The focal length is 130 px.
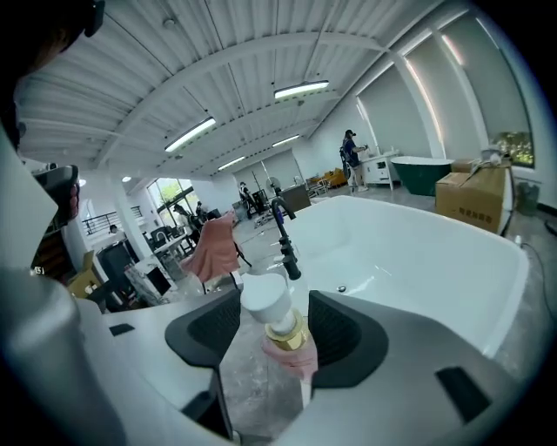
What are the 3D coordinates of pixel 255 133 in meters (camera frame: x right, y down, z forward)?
(-0.686, -3.065, 3.827)

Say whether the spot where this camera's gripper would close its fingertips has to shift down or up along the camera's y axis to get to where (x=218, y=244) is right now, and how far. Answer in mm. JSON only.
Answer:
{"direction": "down", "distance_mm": 138}

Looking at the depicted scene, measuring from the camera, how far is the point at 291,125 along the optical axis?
4.074 meters

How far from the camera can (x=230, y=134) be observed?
3.234 meters

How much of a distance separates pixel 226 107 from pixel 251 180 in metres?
3.465

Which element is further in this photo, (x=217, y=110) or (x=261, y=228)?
(x=261, y=228)

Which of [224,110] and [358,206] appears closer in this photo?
[358,206]

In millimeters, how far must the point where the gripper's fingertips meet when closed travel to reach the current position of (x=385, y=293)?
969

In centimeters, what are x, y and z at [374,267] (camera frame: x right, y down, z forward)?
(76.5, 32.7, 85.4)

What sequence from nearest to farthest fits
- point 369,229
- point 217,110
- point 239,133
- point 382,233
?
point 382,233
point 369,229
point 217,110
point 239,133

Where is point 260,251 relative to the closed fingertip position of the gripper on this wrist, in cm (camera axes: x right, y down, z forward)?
(-26.5, 40.1, 218.2)

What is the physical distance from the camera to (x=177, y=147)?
255.1 centimetres

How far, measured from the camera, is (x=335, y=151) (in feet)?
14.837

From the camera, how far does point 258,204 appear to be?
5.965 meters

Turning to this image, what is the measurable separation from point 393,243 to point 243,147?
533.9 cm

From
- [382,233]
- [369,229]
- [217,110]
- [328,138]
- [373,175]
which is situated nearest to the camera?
[382,233]

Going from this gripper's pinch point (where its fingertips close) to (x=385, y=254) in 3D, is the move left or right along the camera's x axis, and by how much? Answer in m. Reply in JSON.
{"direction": "right", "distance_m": 0.791}

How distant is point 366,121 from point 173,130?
4613 millimetres

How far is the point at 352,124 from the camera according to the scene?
10.008 ft

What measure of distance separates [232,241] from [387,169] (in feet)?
10.976

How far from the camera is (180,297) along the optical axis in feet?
5.579

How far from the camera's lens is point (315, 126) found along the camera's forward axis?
14.855ft

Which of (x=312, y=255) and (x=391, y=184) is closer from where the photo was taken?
(x=312, y=255)

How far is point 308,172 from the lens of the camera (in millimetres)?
5499

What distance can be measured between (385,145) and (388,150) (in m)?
0.132

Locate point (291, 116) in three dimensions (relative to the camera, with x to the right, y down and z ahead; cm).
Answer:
(51.0, -350.2, 347.5)

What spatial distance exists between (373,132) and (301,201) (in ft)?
9.496
